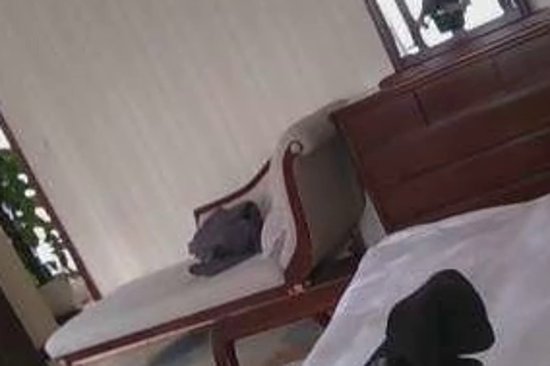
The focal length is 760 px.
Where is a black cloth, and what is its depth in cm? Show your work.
Pixel: (225, 241)
Edges: (192, 255), (262, 217)
Size in pixels = √((262 − 192)² + (255 − 217)²) = 80 px
Actual size ≈ 39.3 cm
Distance = focal length × actual size ÷ size in pixels = 760 × 39.3 ÷ 80 = 373.3 cm
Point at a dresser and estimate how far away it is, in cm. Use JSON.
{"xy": [508, 119], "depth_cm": 315.2}
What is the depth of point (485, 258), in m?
1.454
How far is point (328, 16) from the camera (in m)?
3.720
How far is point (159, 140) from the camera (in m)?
4.213
